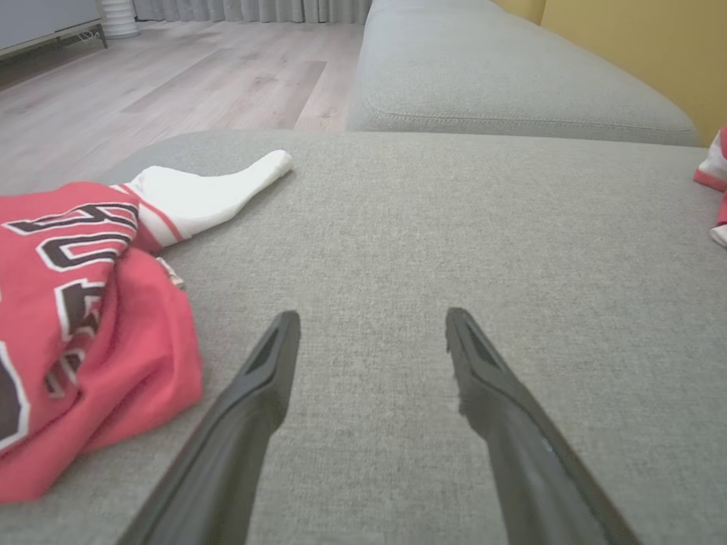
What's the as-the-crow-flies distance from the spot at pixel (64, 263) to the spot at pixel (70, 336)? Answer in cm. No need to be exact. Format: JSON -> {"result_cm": 3}
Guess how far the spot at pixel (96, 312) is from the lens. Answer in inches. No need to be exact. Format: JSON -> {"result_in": 6}
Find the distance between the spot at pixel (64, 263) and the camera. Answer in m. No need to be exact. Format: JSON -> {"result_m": 0.15}
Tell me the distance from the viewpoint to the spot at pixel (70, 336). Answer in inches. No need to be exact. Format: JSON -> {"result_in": 5}
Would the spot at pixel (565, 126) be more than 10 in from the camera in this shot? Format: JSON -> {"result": true}
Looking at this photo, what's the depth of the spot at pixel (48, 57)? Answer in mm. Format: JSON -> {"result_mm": 2227}
